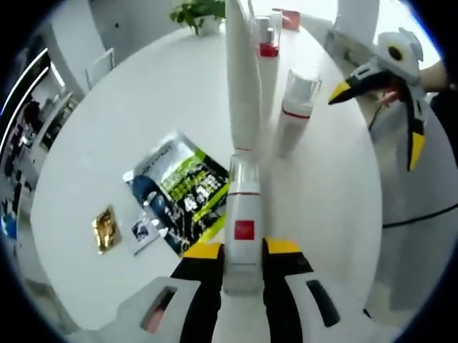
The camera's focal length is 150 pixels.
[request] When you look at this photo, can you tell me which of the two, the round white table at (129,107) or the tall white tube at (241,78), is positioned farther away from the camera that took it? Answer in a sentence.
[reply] My answer is the round white table.
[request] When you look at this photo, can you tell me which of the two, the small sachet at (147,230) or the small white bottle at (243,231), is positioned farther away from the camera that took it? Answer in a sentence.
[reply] My answer is the small sachet.
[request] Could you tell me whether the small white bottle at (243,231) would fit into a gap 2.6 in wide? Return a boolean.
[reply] True
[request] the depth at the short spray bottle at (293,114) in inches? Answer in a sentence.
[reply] Its depth is about 4.9 in.
